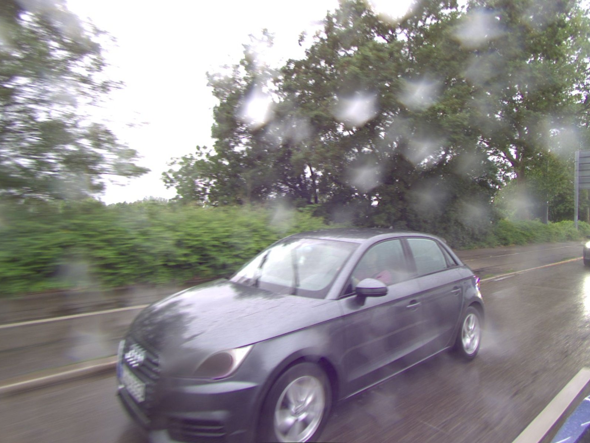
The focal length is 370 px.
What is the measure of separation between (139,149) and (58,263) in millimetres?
3453

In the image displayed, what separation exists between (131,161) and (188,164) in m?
10.4

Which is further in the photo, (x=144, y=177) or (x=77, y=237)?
(x=144, y=177)

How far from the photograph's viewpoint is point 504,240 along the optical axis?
20642 mm

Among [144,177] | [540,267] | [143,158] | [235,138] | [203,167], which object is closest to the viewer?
[144,177]

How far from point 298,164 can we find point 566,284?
8891 millimetres

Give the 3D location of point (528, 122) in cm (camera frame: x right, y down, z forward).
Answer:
(859, -350, 1323)

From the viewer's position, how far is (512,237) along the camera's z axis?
68.7ft

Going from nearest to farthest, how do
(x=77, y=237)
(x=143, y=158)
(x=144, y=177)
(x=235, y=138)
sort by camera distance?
(x=77, y=237), (x=144, y=177), (x=143, y=158), (x=235, y=138)

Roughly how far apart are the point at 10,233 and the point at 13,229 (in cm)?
14

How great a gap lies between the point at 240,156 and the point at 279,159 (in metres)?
3.95

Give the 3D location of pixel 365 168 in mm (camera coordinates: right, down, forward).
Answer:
(3104, -2242, 15984)

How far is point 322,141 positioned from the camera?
13.5 meters

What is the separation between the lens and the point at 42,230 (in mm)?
7006

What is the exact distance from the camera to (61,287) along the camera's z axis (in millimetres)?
6927

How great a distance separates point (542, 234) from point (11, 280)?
1082 inches

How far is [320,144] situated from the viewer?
40.6 feet

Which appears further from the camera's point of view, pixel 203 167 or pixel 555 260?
pixel 203 167

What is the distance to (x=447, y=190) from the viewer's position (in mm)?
16194

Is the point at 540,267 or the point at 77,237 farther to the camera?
the point at 540,267

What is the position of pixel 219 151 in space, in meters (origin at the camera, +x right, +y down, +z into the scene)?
(-3.57, -3.18, 17.33)

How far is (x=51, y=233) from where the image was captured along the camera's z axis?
6.93m

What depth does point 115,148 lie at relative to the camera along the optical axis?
852cm
